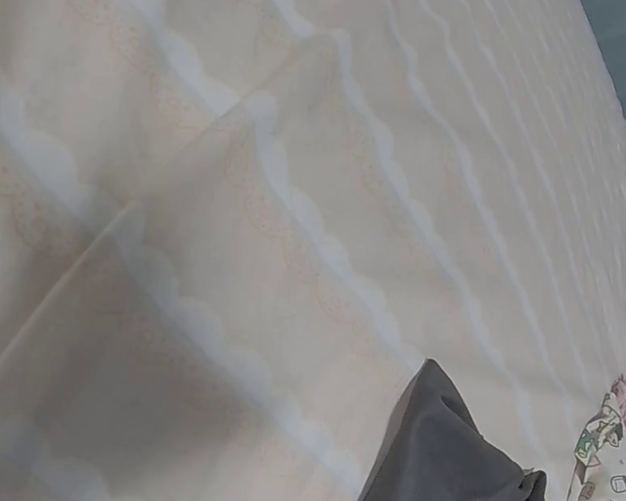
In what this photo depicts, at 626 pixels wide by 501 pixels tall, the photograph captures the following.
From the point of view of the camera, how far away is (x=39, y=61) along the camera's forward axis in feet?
0.435

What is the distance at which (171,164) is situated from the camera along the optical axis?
0.165 metres

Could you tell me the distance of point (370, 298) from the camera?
23.2cm

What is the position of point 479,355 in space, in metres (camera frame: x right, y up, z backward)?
(0.127, -0.076, -0.303)

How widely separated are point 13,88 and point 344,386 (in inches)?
7.78

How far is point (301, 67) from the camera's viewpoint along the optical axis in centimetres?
21.8

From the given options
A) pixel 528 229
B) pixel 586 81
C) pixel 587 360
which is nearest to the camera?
pixel 528 229

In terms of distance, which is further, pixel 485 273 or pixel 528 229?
pixel 528 229

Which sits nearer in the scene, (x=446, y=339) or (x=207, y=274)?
(x=207, y=274)

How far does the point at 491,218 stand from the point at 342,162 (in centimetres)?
17.3

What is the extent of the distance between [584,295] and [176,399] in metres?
0.555

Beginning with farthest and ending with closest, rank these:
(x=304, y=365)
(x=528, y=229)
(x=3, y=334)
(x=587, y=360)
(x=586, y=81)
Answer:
1. (x=586, y=81)
2. (x=587, y=360)
3. (x=528, y=229)
4. (x=304, y=365)
5. (x=3, y=334)

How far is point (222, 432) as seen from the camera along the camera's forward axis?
162 mm

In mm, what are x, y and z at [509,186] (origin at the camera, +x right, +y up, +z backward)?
(179, 62, -374)

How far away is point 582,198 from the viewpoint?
55.9 cm

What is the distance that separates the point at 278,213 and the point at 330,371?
8.2 cm

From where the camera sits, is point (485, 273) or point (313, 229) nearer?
point (313, 229)

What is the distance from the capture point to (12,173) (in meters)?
0.122

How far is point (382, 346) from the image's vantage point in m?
0.234

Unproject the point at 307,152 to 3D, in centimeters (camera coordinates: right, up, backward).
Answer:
(-0.2, 5.0, -21.3)

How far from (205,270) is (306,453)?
10.2 centimetres

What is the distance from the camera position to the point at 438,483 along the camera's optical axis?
22.7cm

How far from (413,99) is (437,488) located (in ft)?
0.824
